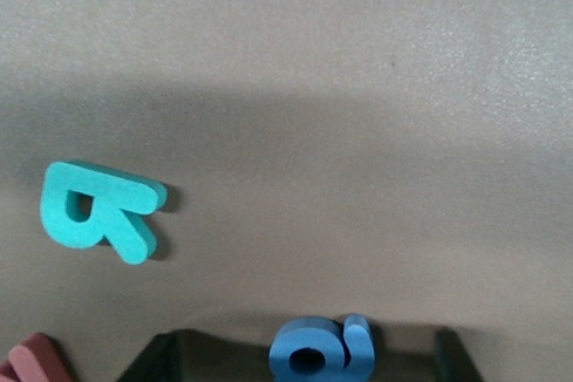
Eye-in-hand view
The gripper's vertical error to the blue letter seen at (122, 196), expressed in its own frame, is 2.2 inches up.
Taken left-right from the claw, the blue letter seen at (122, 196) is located 2.1 inches to the left.
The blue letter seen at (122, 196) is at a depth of 5.3 inches.
